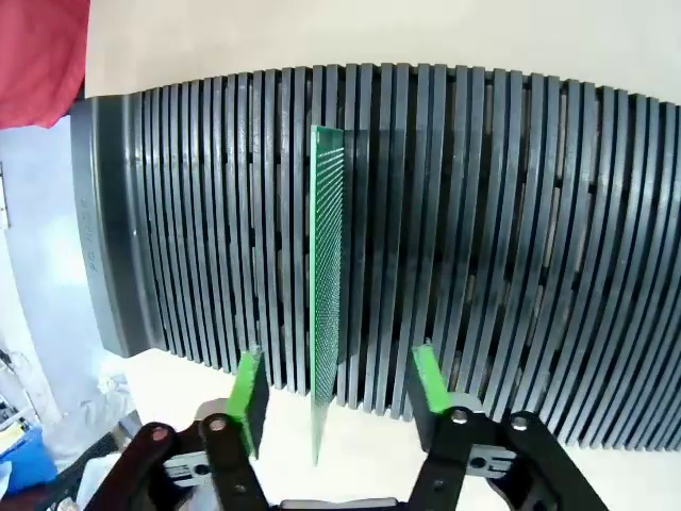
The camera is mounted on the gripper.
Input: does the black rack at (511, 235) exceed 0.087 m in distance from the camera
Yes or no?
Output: yes
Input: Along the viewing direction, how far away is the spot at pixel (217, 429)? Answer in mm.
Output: 97 mm
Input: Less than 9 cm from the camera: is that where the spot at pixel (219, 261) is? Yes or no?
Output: no
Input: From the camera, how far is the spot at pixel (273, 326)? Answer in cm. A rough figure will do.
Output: 21 cm
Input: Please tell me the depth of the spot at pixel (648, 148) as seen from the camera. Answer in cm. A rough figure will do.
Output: 12 cm
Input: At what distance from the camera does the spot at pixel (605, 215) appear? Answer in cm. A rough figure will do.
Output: 14 cm
